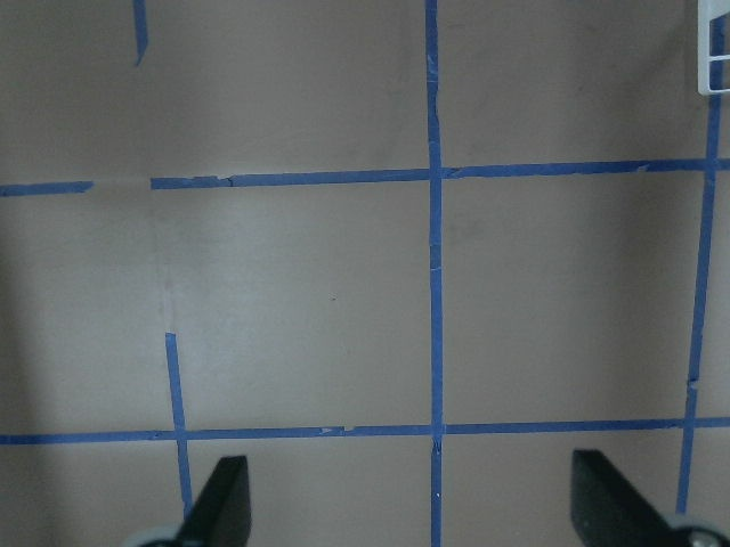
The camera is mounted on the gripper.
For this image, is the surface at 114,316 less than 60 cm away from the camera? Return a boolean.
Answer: true
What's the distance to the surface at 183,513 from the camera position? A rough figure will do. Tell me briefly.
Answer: It's roughly 52 cm from the lens.
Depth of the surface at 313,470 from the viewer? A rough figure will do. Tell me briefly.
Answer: Its depth is about 51 cm.
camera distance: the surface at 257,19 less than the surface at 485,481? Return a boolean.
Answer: true
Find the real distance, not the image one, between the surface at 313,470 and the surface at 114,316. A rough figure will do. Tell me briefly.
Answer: Roughly 23 cm.
